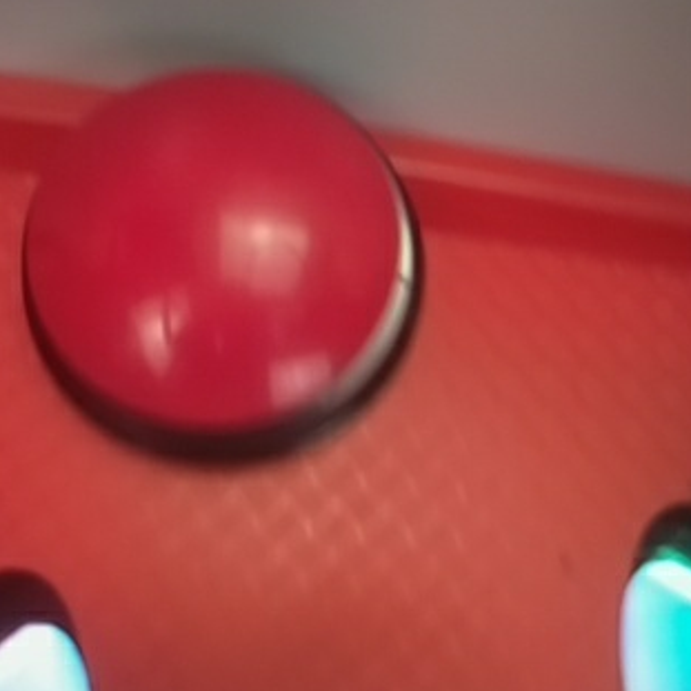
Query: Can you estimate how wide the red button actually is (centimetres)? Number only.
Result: 7.3
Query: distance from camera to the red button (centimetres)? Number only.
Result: 12.8
